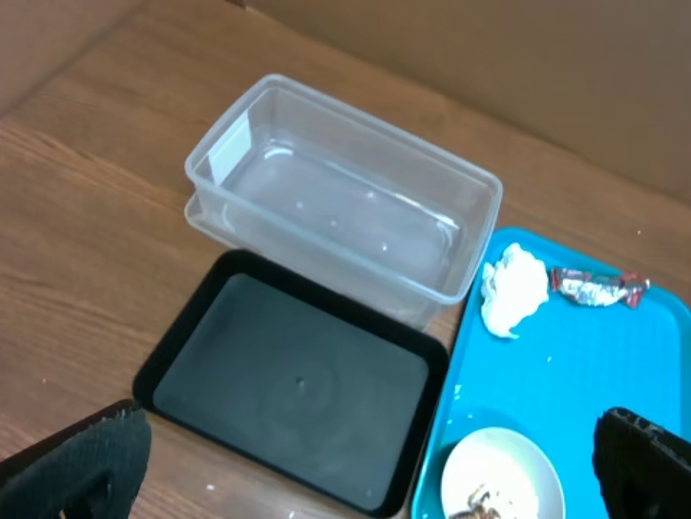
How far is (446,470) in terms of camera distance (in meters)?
0.443

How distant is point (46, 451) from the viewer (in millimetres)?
72

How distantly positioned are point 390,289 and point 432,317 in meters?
0.061

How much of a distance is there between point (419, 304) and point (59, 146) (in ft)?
1.567

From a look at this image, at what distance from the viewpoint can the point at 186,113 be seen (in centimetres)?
64.8

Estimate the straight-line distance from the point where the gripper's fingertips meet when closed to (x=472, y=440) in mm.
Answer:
411

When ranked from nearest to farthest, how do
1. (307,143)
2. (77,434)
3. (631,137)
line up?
(77,434) < (307,143) < (631,137)

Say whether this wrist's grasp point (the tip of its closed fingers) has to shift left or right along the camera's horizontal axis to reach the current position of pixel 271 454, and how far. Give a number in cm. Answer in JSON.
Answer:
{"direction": "left", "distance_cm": 7.6}

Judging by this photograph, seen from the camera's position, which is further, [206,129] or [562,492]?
[206,129]

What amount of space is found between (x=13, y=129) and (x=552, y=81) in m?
0.714

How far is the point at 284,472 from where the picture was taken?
446 millimetres

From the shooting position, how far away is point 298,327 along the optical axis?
520mm

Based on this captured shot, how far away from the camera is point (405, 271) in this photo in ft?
1.882

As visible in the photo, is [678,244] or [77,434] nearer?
[77,434]

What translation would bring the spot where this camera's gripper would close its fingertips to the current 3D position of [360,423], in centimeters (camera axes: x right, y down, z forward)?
(1.1, 13.4, 38.4)

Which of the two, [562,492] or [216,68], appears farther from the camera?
[216,68]

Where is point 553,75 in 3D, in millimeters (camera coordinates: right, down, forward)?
(299, -263, 651)

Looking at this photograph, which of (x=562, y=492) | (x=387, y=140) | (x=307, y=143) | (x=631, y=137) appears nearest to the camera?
(x=562, y=492)

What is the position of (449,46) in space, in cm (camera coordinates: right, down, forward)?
(15.6, -31.6, 68.5)

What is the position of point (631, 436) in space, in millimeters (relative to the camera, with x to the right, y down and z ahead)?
(51, 32, 80)

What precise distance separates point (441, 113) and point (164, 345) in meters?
0.525

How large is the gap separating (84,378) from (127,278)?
0.362ft

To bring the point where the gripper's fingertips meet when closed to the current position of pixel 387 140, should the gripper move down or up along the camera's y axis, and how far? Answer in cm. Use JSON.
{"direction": "up", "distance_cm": 17.6}

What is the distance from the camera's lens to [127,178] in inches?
23.00

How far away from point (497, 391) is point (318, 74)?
0.531 metres

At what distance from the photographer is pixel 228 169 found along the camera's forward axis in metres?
0.567

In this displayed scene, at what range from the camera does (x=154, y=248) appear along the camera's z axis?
0.543 m
